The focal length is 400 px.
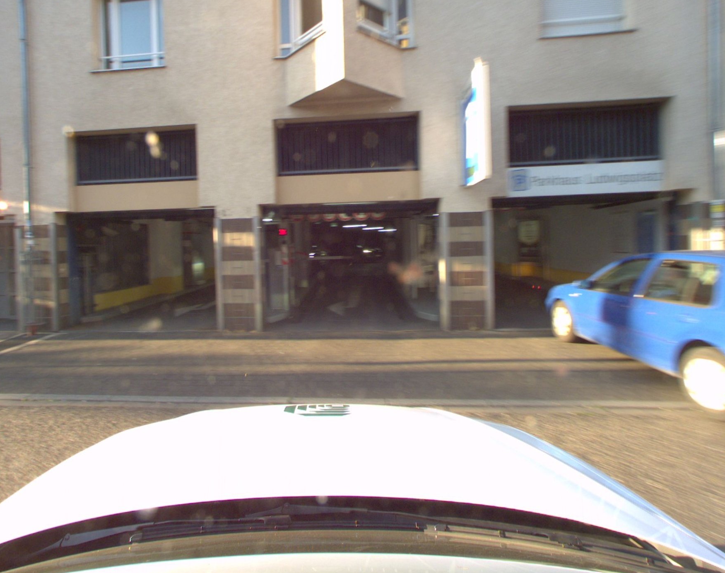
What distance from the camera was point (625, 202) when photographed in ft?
28.9

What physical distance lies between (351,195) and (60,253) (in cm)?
577

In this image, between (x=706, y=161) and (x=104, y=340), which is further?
(x=706, y=161)

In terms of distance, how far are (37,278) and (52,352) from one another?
2.04 meters

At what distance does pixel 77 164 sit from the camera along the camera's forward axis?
706 centimetres

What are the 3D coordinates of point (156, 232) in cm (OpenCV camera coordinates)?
(-631, -161, 1144)

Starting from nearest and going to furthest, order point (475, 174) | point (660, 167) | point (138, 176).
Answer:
point (475, 174) → point (660, 167) → point (138, 176)

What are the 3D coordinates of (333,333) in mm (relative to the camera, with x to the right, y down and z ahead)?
(-534, 783, 6933)

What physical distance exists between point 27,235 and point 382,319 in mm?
7065

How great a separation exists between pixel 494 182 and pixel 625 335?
3122mm

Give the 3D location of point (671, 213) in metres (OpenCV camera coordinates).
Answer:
(5.30, -1.29, 7.68)

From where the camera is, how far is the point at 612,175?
727cm

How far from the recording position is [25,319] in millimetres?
8450

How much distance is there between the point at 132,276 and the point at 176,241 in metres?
2.06

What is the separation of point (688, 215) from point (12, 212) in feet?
39.6

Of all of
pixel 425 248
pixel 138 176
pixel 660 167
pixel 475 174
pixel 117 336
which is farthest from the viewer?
pixel 425 248

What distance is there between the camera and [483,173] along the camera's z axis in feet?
19.3

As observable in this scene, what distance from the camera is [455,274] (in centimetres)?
718

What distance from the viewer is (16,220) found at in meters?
6.85

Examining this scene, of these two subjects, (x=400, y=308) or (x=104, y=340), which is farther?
(x=400, y=308)

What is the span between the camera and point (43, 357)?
18.3 ft

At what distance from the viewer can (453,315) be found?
7.22m

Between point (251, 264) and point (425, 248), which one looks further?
point (425, 248)
